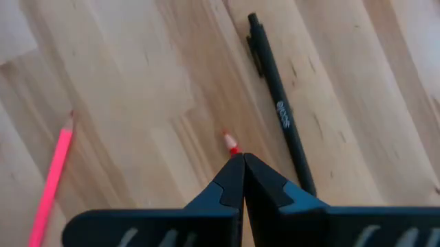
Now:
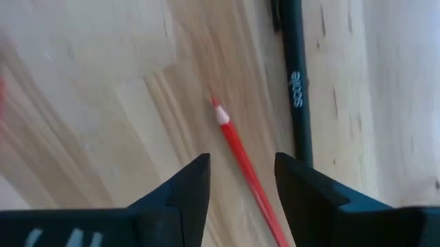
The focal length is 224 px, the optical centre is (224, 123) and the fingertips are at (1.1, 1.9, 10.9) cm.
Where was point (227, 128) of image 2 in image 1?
[235, 151]
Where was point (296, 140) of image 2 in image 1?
[292, 155]
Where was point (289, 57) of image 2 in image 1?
[273, 92]
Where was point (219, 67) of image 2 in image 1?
[225, 106]
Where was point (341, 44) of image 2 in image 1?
[310, 81]
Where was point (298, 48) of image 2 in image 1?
[278, 85]
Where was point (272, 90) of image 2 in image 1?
[266, 118]
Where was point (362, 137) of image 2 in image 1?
[349, 149]
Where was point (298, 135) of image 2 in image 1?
[292, 150]
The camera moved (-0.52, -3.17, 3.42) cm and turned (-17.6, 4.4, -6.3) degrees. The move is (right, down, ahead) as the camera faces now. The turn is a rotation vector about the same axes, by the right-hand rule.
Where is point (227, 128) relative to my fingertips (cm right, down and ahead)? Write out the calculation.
Same point in image 1: (235, 151)
Lens distortion: small
With the camera's turn undone = (235, 151) rotated by (17.6, -4.4, 6.3) degrees = (218, 82)
Disparity in y = 82 - 128 = -46 px
Pixels from centre = 82 - 123 = -41 px
Depth = (focal length * move down - pixels from centre * move ahead) / disparity = (224 * (-3.17) - (-41) * 3.42) / (-46) = (-710.08 - (-140.22)) / (-46) = -569.86 / (-46) = 12.4 cm
Right of the camera = (x - centre x) * depth / focal length = (227 - 224) * 12.4 / 224 = 0.2 cm
Down from the camera = (y - centre y) * depth / focal length = (128 - 123) * 12.4 / 224 = 0.3 cm
From the fingertips = (right, down, depth) - fingertips = (0.2, 0.3, 12.4) - (1.1, 1.9, 10.9) = (-0.9, -1.6, 1.5) cm
Would the fingertips close on that exact spot? no
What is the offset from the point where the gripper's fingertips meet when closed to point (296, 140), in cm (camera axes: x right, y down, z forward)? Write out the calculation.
Same point in image 1: (292, 155)
Lens distortion: small
With the camera's turn undone = (292, 155) rotated by (17.6, -4.4, 6.3) degrees = (273, 92)
Disparity in y = 92 - 140 = -48 px
Pixels from centre = 92 - 123 = -31 px
Depth = (focal length * move down - pixels from centre * move ahead) / disparity = (224 * (-3.17) - (-31) * 3.42) / (-48) = (-710.08 - (-106.02)) / (-48) = -604.06 / (-48) = 12.6 cm
Right of the camera = (x - centre x) * depth / focal length = (296 - 224) * 12.6 / 224 = 4.0 cm
Down from the camera = (y - centre y) * depth / focal length = (140 - 123) * 12.6 / 224 = 1.0 cm
From the fingertips = (right, down, depth) - fingertips = (4.0, 1.0, 12.6) - (1.1, 1.9, 10.9) = (2.9, -0.9, 1.7) cm
Would the fingertips close on that exact spot? no
